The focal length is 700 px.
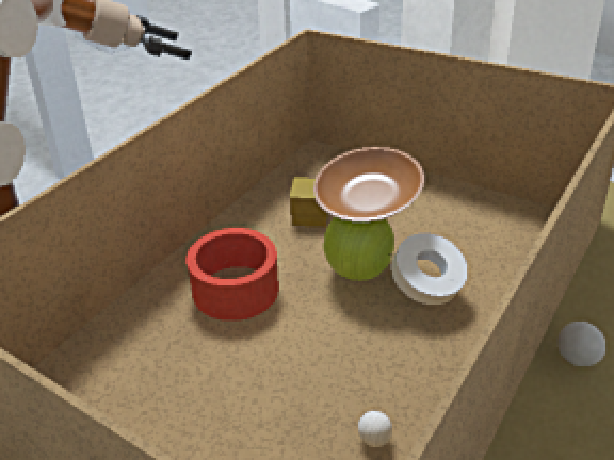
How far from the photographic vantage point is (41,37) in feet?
7.655

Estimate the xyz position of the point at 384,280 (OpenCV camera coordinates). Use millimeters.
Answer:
(82, 52, 766)

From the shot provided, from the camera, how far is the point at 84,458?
1.531 ft

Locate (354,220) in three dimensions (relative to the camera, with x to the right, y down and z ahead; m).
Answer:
(0.046, -0.011, 0.696)

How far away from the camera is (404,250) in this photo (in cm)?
71.6

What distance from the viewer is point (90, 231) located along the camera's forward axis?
2.238 ft

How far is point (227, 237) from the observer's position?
0.762 meters

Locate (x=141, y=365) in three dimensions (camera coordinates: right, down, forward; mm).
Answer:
(-160, 129, 675)

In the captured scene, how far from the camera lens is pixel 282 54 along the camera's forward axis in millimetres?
880

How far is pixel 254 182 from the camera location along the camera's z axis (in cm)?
91.9

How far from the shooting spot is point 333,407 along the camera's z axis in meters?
0.633

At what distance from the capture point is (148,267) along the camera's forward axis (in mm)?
780
